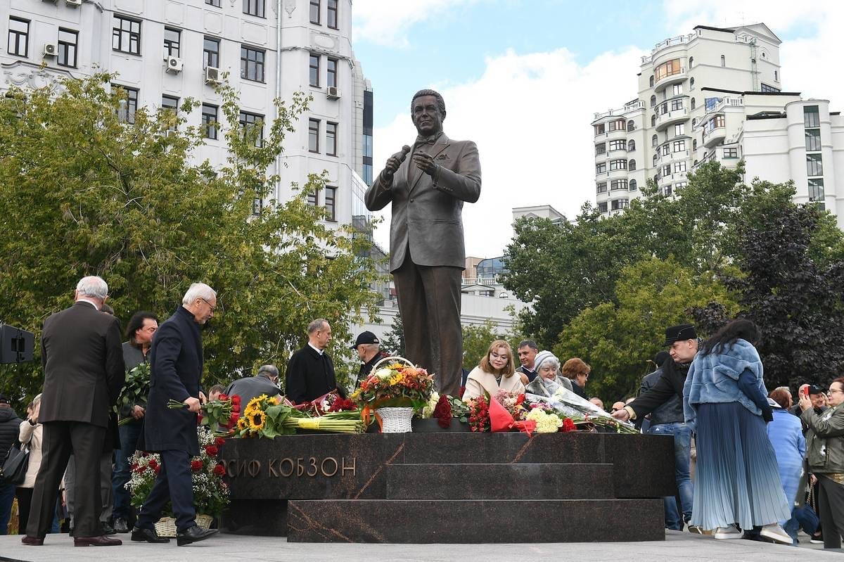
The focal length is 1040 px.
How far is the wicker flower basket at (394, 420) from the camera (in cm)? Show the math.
Edges: (376, 413), (413, 413)
Real size ≈ 29.5 cm
Size in pixels = 413 − 376 = 37 px
Depth = focal length × real size / size in pixels = 1040 × 29.5 / 37 = 829.2 cm
